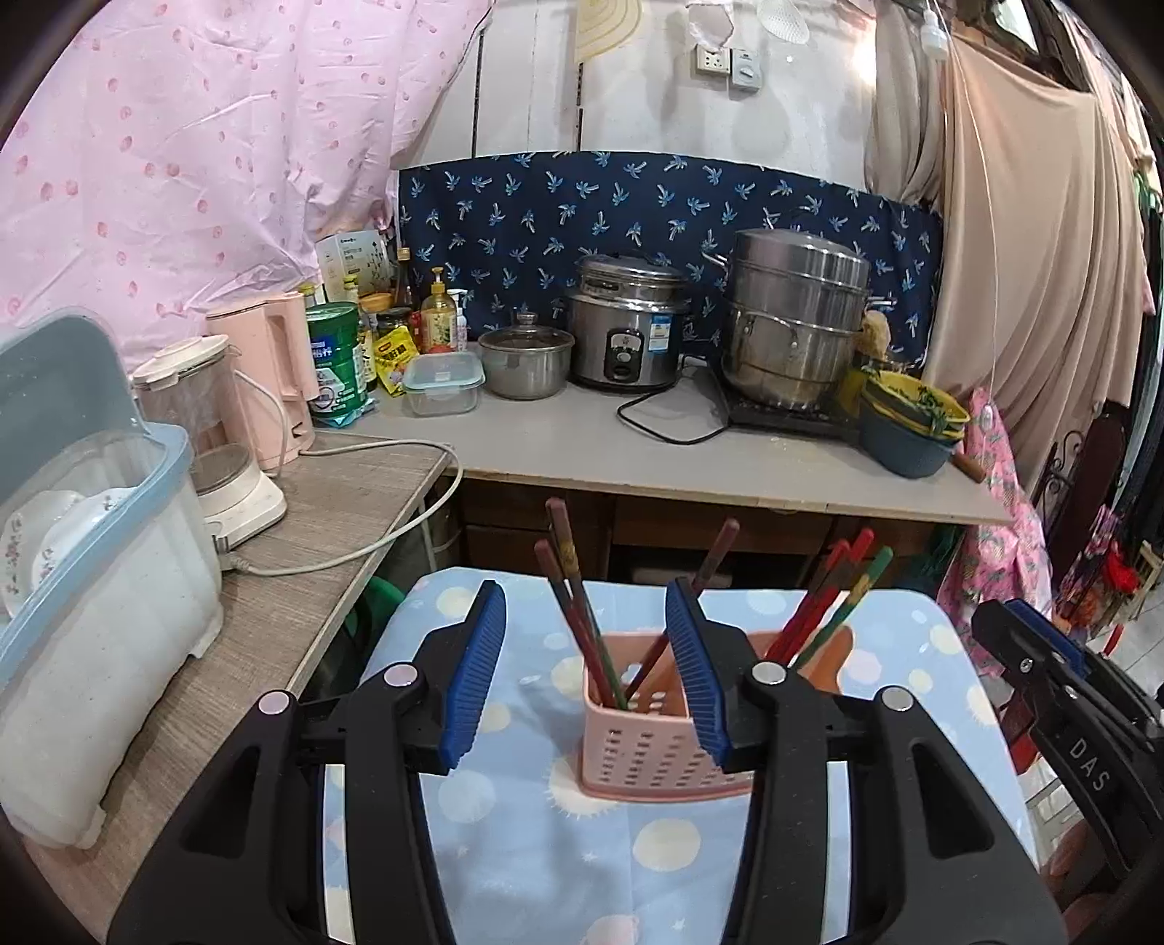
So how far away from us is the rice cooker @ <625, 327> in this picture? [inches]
The rice cooker @ <625, 327> sits about 32.1 in away.
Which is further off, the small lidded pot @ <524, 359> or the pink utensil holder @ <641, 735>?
The small lidded pot is further away.
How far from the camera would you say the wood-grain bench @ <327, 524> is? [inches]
Roughly 18.1 in from the viewpoint.
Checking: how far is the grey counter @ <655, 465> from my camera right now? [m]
Around 0.671 m.
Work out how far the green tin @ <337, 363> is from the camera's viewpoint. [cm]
Roughly 66.5 cm.
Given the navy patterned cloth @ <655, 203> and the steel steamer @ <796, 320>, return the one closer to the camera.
Should be the steel steamer.
